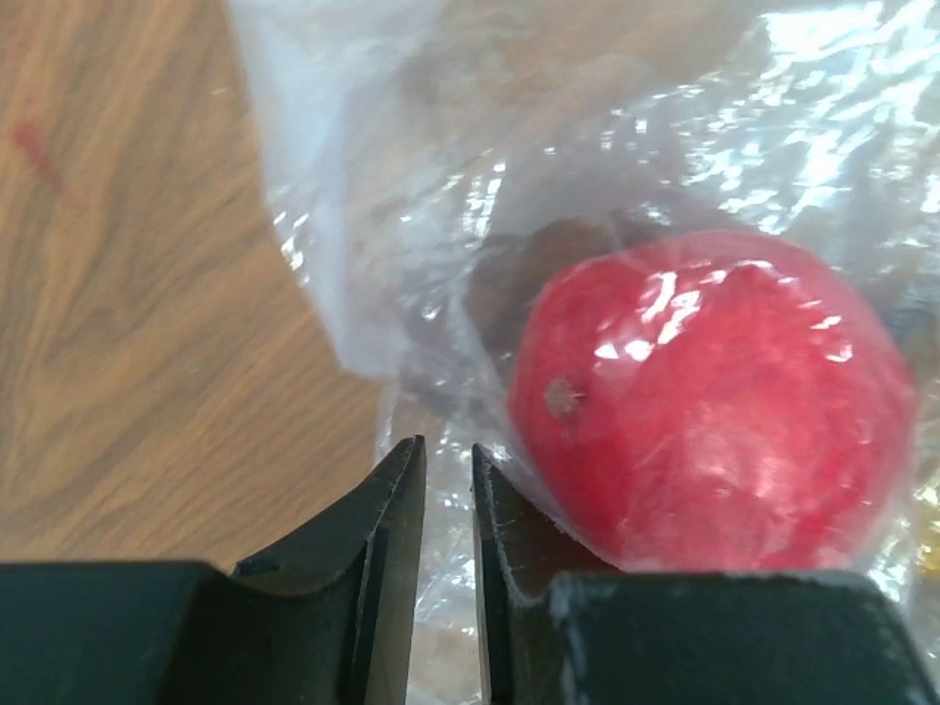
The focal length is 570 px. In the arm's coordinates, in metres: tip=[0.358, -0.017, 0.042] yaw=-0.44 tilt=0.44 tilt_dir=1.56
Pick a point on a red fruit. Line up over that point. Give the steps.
Red fruit: at (713, 395)
Going straight down, the gripper lands at: (467, 403)
Gap right in the image ≈ 0.057 m
Gap up in the image ≈ 0.034 m
Image right, in the arm's axes = (cos(yaw), sin(yaw)) = (cos(-0.44), sin(-0.44)) = (0.905, -0.426)
Image up, in the arm's axes = (-sin(yaw), cos(yaw)) = (0.426, 0.905)
Move = gap right * image right + gap up * image up = 0.057 * (0.905, -0.426) + 0.034 * (0.426, 0.905) = (0.066, 0.006) m
Goal = tip + move = (0.358, -0.017) + (0.066, 0.006) = (0.424, -0.011) m
Length of the move = sqrt(0.066^2 + 0.006^2) = 0.066 m
Lined up before moving (within 0.02 m)? 0.066 >= 0.02, so no
